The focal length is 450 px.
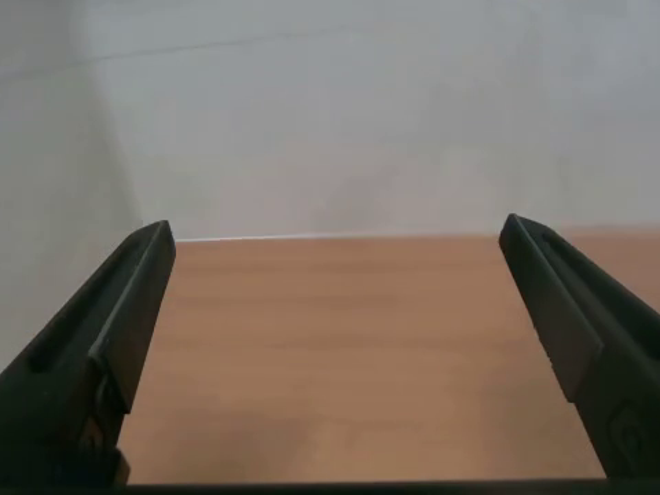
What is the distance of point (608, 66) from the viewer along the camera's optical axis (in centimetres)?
73.6

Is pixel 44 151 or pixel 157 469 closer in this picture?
pixel 157 469

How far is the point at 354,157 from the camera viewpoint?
856 mm

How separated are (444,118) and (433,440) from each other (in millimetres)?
544

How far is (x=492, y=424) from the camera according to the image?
0.51 meters

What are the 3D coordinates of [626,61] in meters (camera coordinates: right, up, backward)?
(0.472, 0.298, -0.730)

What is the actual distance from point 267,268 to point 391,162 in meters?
0.31

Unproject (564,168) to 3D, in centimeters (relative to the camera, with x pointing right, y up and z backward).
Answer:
(42.6, 14.4, -82.9)

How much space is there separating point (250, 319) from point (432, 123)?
468mm

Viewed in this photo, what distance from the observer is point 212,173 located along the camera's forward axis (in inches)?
35.54

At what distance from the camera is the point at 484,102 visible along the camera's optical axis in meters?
0.78

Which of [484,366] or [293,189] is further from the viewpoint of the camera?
[293,189]

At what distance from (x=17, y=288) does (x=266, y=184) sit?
0.47 meters

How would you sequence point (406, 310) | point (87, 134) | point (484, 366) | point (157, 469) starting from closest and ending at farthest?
point (157, 469) → point (484, 366) → point (406, 310) → point (87, 134)

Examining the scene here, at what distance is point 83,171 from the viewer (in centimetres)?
83.0

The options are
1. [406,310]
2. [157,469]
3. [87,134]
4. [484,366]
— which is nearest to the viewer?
[157,469]

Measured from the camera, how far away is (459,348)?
0.62m

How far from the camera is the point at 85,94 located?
32.16 inches

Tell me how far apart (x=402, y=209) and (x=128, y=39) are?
59.6 centimetres

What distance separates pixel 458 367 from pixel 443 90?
466 mm

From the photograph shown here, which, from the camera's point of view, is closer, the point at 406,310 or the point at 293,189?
the point at 406,310

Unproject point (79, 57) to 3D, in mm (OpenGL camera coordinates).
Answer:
(-448, 340, -768)

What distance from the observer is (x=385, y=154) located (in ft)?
2.78
